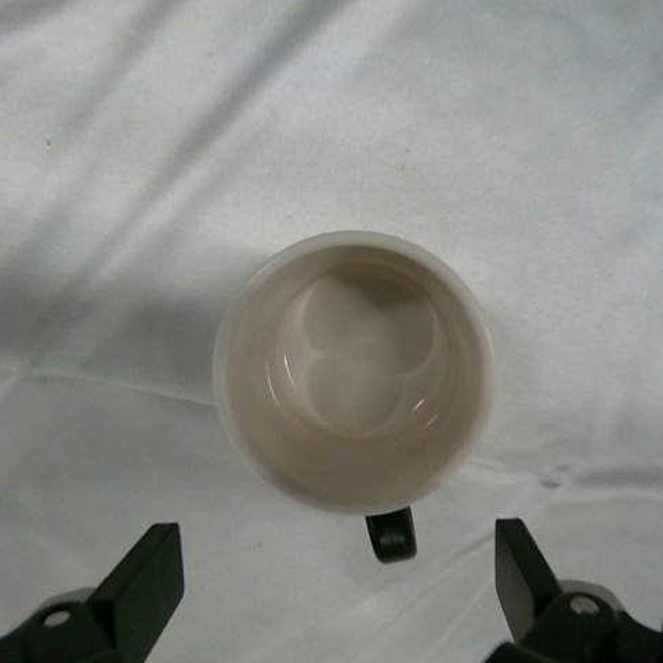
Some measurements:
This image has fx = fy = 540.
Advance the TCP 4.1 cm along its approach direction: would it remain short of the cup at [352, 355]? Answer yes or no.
Yes

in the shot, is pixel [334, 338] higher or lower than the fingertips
In the shot, pixel [334, 338] appears higher than the fingertips.

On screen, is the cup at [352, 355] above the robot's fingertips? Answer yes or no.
Yes.

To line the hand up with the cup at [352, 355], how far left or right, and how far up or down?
Shift it 0.1 cm to the right and 3.9 cm up.

